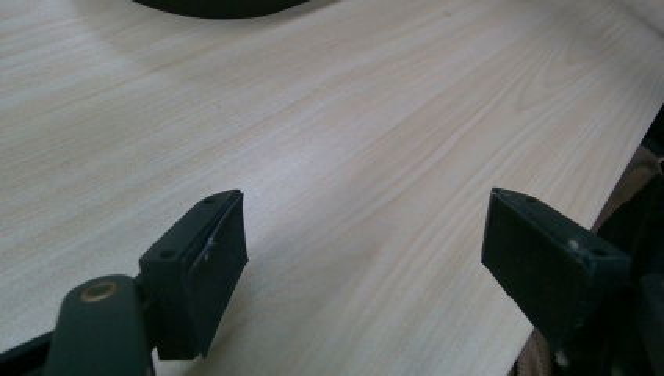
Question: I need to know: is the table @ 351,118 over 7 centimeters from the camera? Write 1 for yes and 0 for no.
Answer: 1

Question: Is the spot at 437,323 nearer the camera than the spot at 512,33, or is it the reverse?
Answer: spot at 437,323

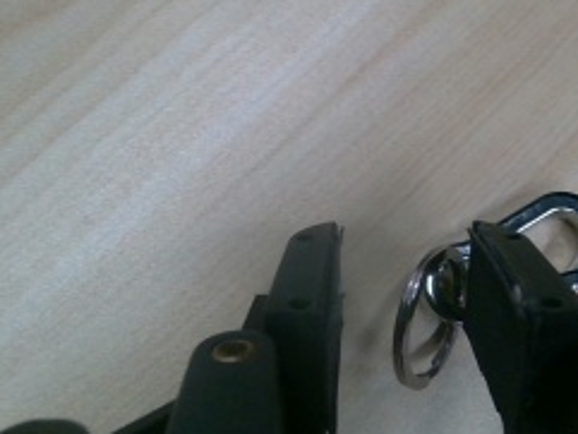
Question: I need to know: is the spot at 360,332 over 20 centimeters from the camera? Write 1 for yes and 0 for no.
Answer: 0

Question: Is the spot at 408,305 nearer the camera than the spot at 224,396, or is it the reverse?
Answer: spot at 224,396

